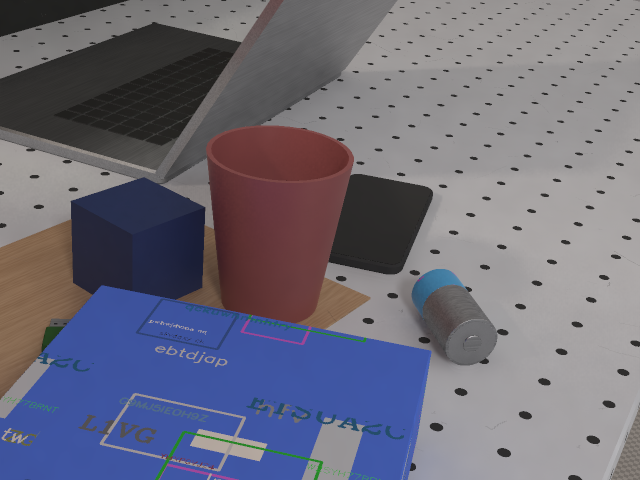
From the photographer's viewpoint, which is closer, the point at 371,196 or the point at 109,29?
the point at 371,196

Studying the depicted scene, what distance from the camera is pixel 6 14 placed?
3.565ft

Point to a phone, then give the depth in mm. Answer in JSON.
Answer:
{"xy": [379, 223], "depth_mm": 738}

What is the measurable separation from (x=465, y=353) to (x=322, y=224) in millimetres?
115

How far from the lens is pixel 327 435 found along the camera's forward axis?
43.3cm

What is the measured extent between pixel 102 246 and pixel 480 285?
25.8 cm

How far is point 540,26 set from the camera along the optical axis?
4.401 ft

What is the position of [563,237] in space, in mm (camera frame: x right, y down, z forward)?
(188, -2, 764)

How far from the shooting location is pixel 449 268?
702 mm

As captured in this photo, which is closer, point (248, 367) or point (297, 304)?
point (248, 367)

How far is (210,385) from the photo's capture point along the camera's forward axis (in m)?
0.458

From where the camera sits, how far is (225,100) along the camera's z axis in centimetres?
75.0

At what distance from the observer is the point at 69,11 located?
1177mm

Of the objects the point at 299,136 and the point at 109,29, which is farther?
the point at 109,29

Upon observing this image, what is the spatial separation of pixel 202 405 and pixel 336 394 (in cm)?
6.3

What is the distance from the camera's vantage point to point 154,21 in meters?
1.196

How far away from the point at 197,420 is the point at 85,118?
48.8 cm

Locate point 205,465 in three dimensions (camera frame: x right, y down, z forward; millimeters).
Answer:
(-47, 93, 409)

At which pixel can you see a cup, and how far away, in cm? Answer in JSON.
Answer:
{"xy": [275, 216], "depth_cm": 56.5}
